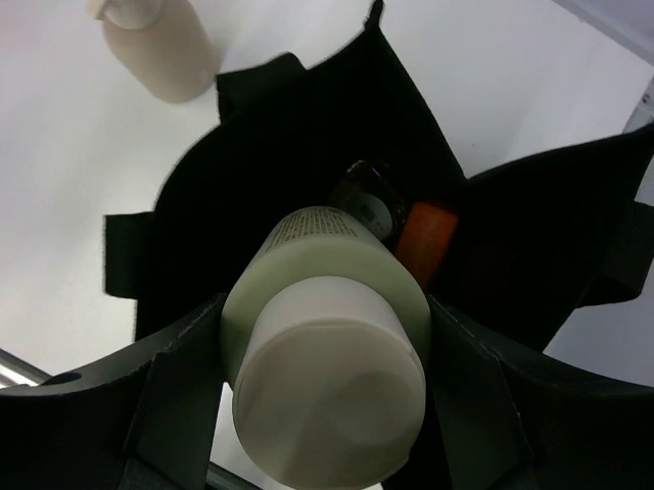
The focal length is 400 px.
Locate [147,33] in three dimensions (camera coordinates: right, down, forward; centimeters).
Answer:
(-15.6, -18.4, 33.5)

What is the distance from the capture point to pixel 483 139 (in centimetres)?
49.1

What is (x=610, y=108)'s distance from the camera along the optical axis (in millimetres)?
502

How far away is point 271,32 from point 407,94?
1.135ft

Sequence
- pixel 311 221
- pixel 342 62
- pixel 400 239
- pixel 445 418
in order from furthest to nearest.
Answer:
pixel 400 239
pixel 342 62
pixel 311 221
pixel 445 418

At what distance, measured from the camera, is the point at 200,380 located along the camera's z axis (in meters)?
0.11

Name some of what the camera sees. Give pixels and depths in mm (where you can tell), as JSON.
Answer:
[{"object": "orange bottle", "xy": [426, 231]}, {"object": "dark amber bottle", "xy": [365, 200], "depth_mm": 425}, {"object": "cream cap", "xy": [325, 338], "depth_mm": 92}]

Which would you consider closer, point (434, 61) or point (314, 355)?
point (314, 355)

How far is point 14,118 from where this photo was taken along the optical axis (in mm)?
456

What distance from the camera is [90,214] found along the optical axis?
18.21 inches

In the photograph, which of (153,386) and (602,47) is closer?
(153,386)

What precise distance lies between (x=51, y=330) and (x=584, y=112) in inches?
27.52

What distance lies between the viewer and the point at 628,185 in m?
0.20

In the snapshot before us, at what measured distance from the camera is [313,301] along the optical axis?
0.334 ft

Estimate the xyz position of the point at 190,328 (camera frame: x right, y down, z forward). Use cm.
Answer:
(-3.7, 2.1, 10.6)

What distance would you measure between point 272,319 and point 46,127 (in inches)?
19.76

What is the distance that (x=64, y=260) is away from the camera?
46.1 cm

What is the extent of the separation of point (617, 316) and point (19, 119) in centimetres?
73.8
